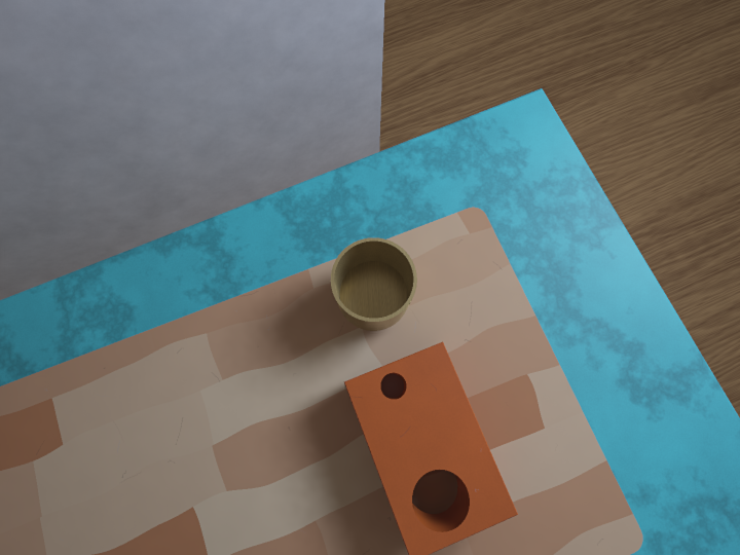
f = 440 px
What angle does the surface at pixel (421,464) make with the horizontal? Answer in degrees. 0
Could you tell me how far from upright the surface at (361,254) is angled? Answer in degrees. 1
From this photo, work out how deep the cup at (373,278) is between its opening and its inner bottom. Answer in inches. 1.7
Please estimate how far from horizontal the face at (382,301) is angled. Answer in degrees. 0
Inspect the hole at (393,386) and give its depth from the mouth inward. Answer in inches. 0.8
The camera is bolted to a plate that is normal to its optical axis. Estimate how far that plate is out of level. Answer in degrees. 14
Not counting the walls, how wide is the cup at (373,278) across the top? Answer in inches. 1.8
